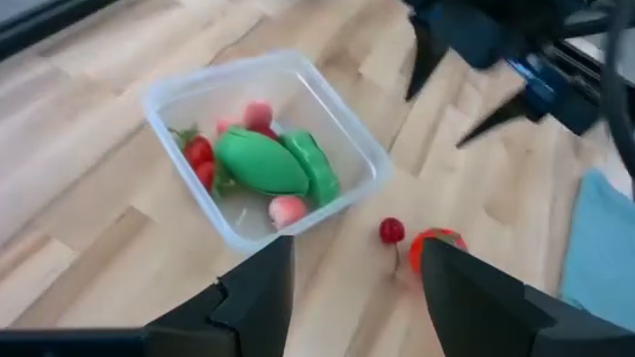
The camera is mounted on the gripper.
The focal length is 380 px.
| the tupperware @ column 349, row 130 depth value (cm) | 38 |
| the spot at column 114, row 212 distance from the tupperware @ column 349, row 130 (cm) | 23 |
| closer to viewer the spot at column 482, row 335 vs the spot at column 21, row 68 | spot at column 482, row 335 |
